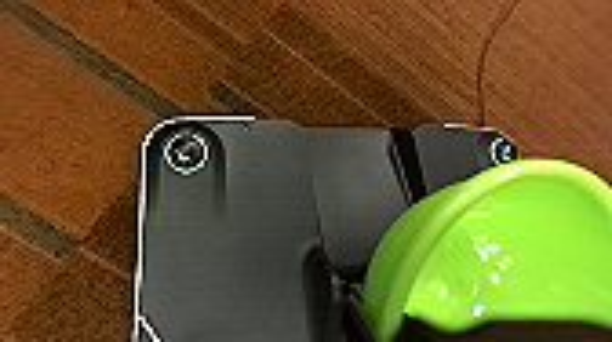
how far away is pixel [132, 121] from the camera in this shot Approx. 687 mm
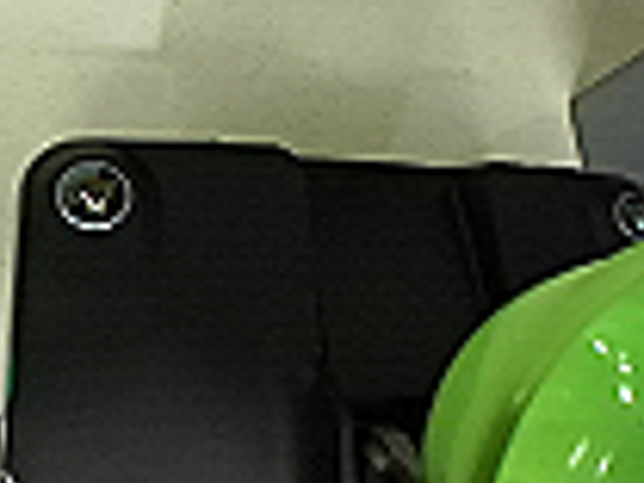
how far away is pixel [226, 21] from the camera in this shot Approx. 834 mm
